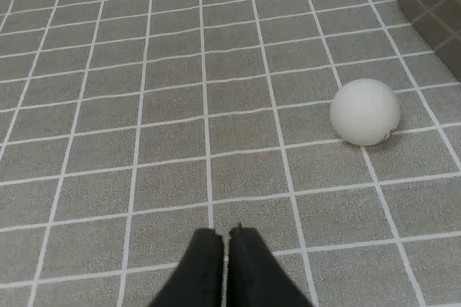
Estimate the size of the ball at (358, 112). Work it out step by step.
Actual size: about 3.9 cm
Opposite edges: (330, 112), (400, 112)
Size in the image = 400 - 330 = 70 px
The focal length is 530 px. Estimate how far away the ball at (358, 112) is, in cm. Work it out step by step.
Depth = focal length * actual size / size in the image = 530 * 3.9 / 70 = 29.5 cm
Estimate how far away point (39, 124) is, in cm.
38.5
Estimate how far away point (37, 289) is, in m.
0.280
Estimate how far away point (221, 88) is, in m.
0.387
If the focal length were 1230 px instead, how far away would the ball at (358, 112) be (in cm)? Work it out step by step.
Depth = focal length * actual size / size in the image = 1230 * 3.9 / 70 = 68.5 cm
